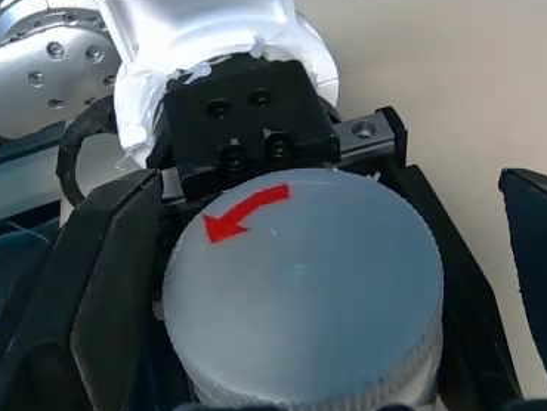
In this picture, how far from the camera is the spot at (534, 120) in centimetres?
32 cm
Out of the spot at (464, 210) and the spot at (531, 241), which one is the farther away?
the spot at (464, 210)
Depth-wise, which is further back, the spot at (87, 244) or the spot at (223, 48)?
the spot at (223, 48)
How far is the spot at (223, 48) away from the spot at (464, 210) in centimetres?
18 cm
the spot at (14, 302) or the spot at (495, 210) nearer to camera
the spot at (14, 302)
How far would I have to move to get from the spot at (531, 241) to the spot at (495, 210) in a straight line in centimetres?
19 cm
Please compute the straight-line distance between the spot at (534, 120) and the spot at (87, 244). (Unit: centimetres)
30 cm
